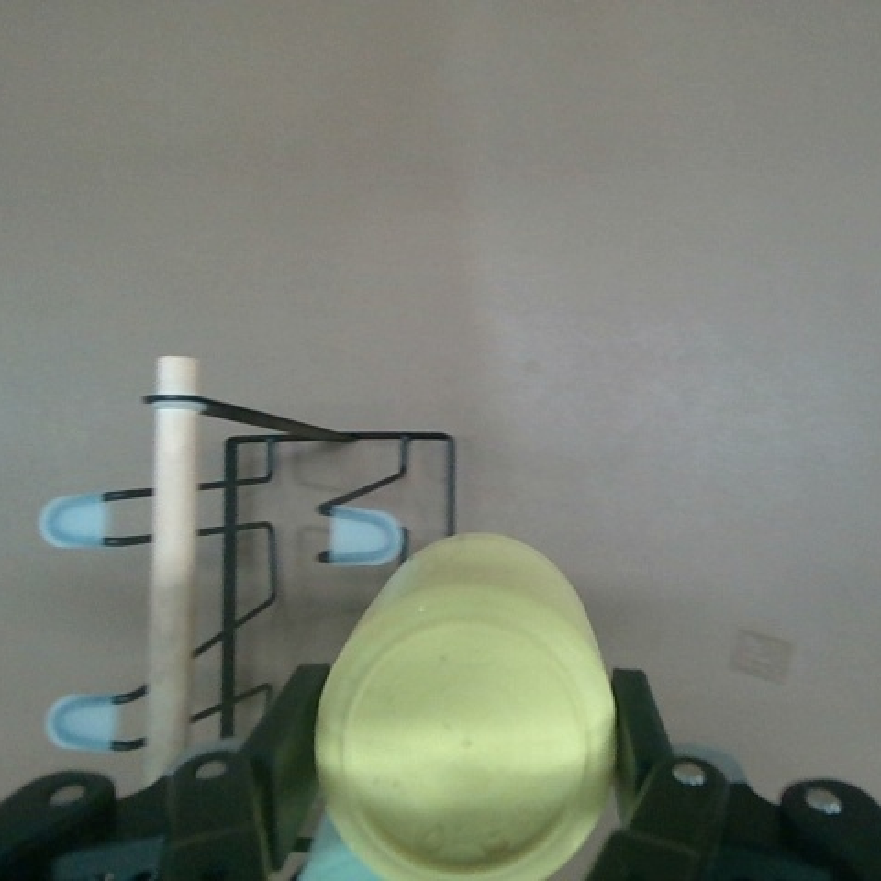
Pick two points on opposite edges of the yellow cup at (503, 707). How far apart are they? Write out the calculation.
True size ≈ 5.6 cm
Endpoints: (320, 707), (613, 707)
Size in the image = 613 - 320 = 293 px
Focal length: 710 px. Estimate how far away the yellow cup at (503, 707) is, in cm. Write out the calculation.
Distance = focal length * true size / size in the image = 710 * 5.6 / 293 = 13.6 cm
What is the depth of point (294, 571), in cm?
40.6
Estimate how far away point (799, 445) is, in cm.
38.5
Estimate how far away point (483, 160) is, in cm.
41.4
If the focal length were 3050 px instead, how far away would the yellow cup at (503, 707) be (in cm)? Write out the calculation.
Distance = focal length * true size / size in the image = 3050 * 5.6 / 293 = 58.3 cm
